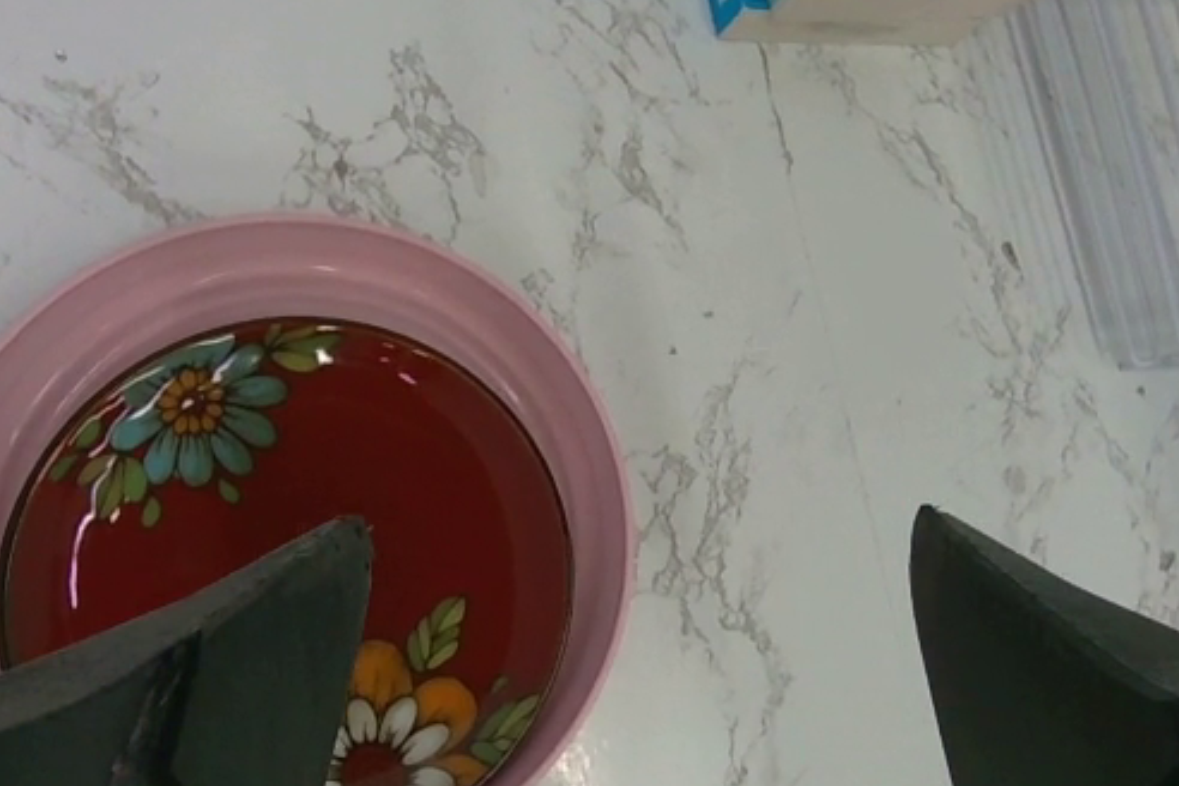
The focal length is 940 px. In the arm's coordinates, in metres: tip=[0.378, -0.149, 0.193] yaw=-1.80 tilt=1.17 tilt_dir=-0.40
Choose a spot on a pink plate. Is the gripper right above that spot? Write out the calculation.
Pink plate: at (583, 442)
Where the gripper would land: (452, 605)
Gap right in the image ≈ 0.040 m
Gap up in the image ≈ 0.054 m
Image right, in the arm's axes = (cos(yaw), sin(yaw)) = (cos(-1.80), sin(-1.80)) = (-0.227, -0.974)
Image up, in the arm's axes = (-sin(yaw), cos(yaw)) = (0.974, -0.227)
Move = gap right * image right + gap up * image up = 0.040 * (-0.227, -0.974) + 0.054 * (0.974, -0.227) = (0.044, -0.051) m
Target = tip + move = (0.378, -0.149) + (0.044, -0.051) = (0.422, -0.200) m
Length of the move = sqrt(0.044^2 + (-0.051)^2) = 0.067 m
Lined up (within 0.02 m)? 0.067 >= 0.02, so no
